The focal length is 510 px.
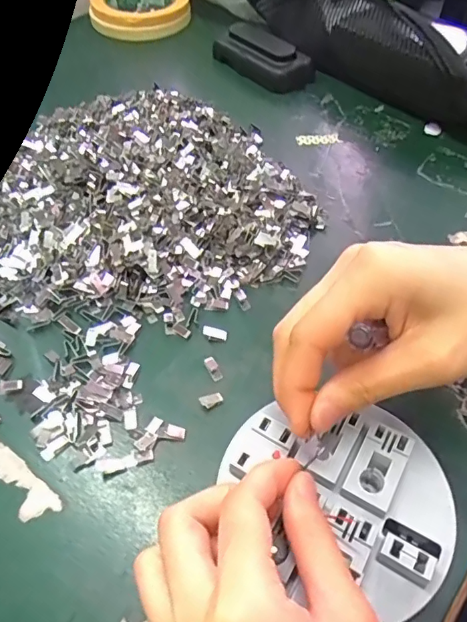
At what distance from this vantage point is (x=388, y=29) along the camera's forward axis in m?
0.421

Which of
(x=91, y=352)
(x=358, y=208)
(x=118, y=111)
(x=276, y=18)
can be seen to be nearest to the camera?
(x=91, y=352)

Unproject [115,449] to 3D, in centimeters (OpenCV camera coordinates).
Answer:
(-5.9, 6.9, 25.4)

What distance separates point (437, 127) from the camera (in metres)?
0.422

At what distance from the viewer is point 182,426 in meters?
0.263

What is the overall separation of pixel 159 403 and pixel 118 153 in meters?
0.197

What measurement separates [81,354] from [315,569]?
0.563 ft

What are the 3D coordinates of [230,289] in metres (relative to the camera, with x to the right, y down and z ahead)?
(-0.002, -0.013, 0.317)

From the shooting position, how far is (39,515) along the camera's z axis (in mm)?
237

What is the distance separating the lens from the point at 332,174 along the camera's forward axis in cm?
38.9

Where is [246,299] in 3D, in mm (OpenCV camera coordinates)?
(8, -7, 314)

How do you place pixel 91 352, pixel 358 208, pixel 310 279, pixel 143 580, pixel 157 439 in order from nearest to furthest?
pixel 143 580
pixel 157 439
pixel 91 352
pixel 310 279
pixel 358 208

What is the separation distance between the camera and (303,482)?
0.208 metres

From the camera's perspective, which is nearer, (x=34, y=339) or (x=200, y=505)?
(x=200, y=505)

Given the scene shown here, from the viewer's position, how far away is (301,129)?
43.0 centimetres

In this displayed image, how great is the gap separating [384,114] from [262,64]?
0.123 m

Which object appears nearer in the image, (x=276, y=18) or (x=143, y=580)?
(x=143, y=580)

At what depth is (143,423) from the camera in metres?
0.264

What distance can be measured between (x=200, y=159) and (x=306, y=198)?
0.084 m

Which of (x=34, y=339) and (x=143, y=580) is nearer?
(x=143, y=580)

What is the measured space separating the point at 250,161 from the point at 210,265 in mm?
102

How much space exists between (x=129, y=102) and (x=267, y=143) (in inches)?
4.86

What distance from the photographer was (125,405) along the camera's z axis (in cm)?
27.0
